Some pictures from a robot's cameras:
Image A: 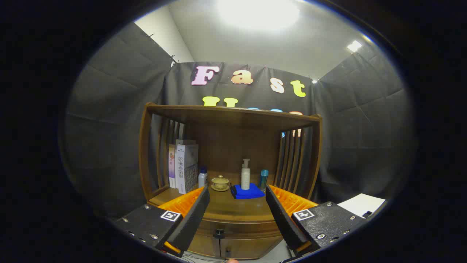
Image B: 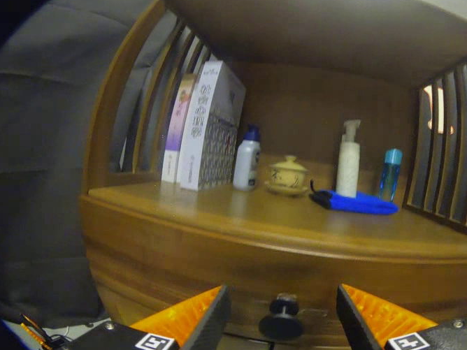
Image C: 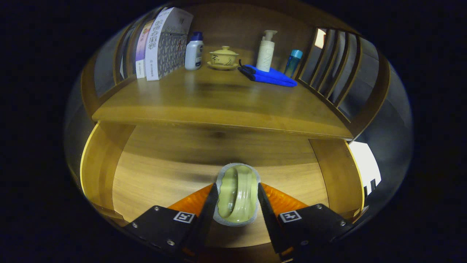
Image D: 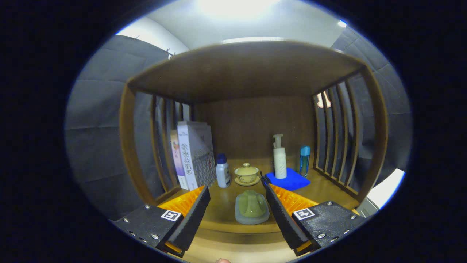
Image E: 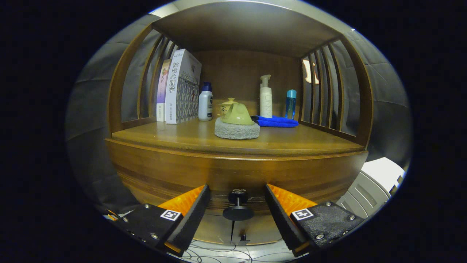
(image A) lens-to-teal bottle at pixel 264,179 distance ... 0.525 metres
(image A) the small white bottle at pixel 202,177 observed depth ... 0.483 metres
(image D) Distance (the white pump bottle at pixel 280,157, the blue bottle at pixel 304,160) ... 0.092 metres
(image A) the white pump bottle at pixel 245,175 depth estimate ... 0.535 metres
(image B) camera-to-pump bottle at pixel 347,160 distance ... 0.406 metres
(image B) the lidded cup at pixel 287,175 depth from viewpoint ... 0.402 metres
